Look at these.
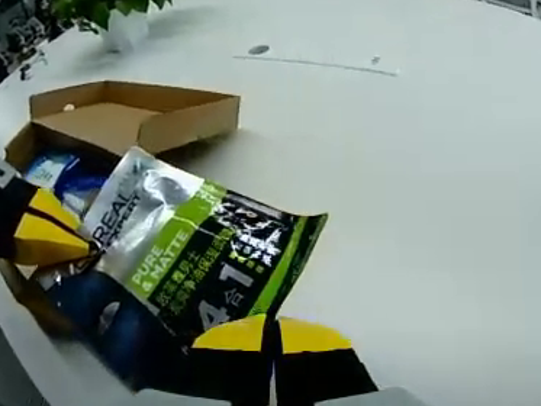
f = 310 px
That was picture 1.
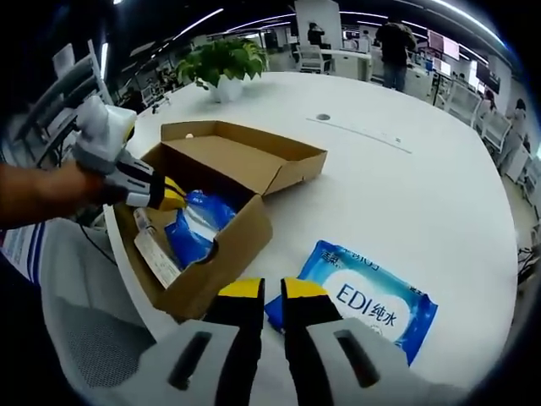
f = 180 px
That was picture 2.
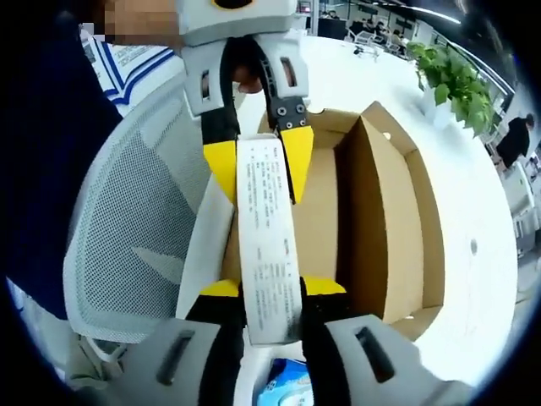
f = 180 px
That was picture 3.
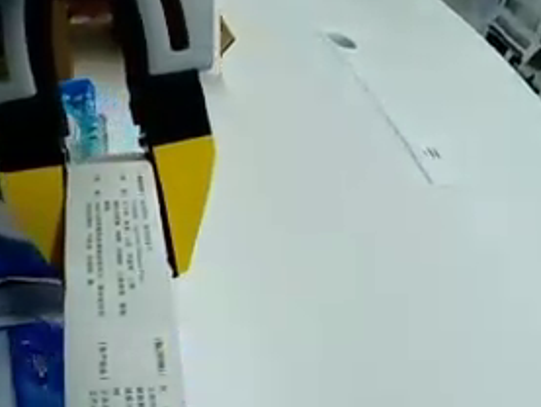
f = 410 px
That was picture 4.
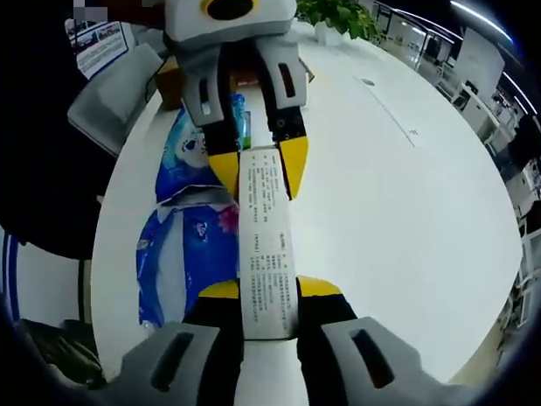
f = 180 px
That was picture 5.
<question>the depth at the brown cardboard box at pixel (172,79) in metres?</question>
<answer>Somewhere near 0.248 metres.</answer>
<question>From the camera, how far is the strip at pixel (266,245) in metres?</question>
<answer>Approximately 0.096 metres.</answer>
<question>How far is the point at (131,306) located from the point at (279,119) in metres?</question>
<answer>That's roughly 0.248 metres.</answer>
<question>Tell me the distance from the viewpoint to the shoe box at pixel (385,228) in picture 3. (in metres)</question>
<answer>That's 0.153 metres.</answer>
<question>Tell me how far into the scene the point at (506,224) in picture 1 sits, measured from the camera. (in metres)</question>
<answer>Somewhere near 0.224 metres.</answer>
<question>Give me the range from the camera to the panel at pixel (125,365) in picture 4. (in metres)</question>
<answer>It's 0.085 metres away.</answer>
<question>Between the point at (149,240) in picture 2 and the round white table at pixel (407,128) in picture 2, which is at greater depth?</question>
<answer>It would be the round white table at pixel (407,128) in picture 2.</answer>
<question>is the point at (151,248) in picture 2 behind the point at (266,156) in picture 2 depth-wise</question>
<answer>no</answer>
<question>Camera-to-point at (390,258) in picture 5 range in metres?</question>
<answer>It's about 0.171 metres away.</answer>
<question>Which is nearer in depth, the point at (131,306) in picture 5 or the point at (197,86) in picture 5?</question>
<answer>Closer: the point at (197,86) in picture 5</answer>
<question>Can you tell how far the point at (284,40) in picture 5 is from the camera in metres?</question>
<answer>It's about 0.091 metres away.</answer>
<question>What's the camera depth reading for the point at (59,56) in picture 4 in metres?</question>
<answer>About 0.317 metres from the camera.</answer>
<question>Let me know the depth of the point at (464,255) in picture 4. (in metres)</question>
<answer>Roughly 0.350 metres.</answer>
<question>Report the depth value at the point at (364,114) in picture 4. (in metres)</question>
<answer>0.435 metres, roughly.</answer>
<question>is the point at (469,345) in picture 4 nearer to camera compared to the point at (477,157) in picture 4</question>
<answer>yes</answer>
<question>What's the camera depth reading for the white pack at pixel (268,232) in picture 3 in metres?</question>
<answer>The white pack at pixel (268,232) in picture 3 sits about 0.084 metres away.</answer>
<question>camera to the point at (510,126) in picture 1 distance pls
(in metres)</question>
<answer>Depth: 0.293 metres.</answer>
